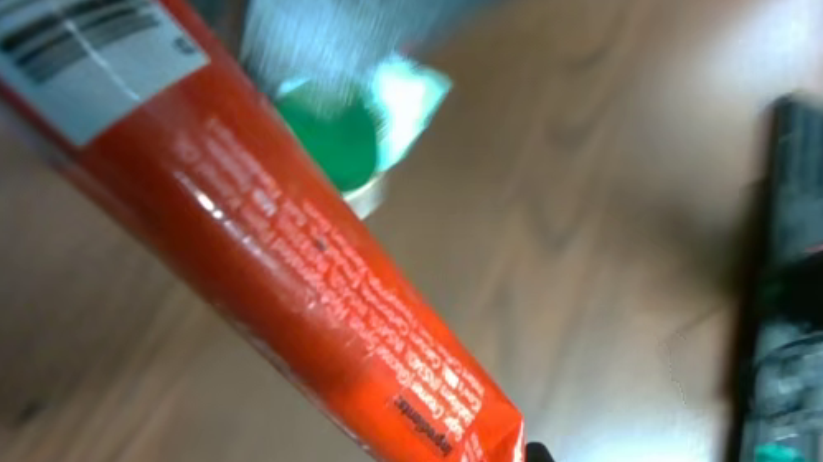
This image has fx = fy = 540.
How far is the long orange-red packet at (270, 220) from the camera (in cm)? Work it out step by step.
Physical size ≈ 1.9 cm
Endpoints: (199, 291), (319, 173)
Apparent size = sqrt((319 - 199)^2 + (291 - 173)^2) = 168 px
Depth = focal length * physical size / apparent size = 540 * 1.9 / 168 = 6.1 cm
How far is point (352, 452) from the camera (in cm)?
35.2
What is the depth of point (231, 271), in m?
0.058
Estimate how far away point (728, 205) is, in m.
0.472
